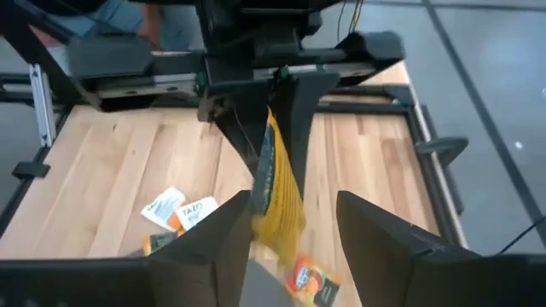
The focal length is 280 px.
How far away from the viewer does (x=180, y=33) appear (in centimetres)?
81.4

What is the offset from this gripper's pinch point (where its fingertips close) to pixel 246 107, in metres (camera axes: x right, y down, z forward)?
(-0.023, -0.043, 0.034)

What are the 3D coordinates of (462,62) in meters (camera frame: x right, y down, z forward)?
(1.411, -0.679, 2.005)

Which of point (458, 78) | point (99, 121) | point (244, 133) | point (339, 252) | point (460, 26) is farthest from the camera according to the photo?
point (460, 26)

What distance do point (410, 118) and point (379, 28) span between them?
1969 millimetres

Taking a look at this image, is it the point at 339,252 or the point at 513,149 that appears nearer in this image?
the point at 339,252

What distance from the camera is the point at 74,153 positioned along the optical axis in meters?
0.533

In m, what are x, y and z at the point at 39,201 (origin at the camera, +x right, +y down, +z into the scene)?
(-0.404, 0.081, 0.477)

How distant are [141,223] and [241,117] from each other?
39.7 centimetres

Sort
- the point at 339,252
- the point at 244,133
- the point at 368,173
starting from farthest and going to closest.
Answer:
the point at 368,173 → the point at 339,252 → the point at 244,133

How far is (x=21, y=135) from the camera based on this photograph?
1.820 feet

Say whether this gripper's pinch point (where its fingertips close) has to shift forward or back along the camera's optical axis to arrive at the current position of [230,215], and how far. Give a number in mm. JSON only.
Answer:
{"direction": "back", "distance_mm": 30}

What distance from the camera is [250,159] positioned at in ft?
0.528

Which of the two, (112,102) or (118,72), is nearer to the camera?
(118,72)

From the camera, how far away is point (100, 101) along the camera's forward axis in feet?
0.454

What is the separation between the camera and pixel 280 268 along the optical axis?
0.427 metres

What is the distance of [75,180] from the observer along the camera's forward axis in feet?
1.643

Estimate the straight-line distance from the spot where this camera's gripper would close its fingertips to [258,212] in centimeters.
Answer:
1.7

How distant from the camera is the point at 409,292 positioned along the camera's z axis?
6.2 centimetres

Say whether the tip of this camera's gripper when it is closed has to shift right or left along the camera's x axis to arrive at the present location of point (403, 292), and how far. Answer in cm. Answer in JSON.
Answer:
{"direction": "right", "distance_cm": 2.1}

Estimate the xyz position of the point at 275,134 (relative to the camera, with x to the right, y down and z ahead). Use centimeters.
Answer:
(0.2, -1.0, 13.2)

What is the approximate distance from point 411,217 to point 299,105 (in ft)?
1.374

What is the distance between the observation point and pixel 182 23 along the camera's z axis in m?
0.834

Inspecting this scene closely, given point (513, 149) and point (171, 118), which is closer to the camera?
point (171, 118)

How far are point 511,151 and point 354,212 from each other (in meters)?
2.020

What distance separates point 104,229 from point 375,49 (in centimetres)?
48.1

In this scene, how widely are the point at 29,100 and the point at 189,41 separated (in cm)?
41.3
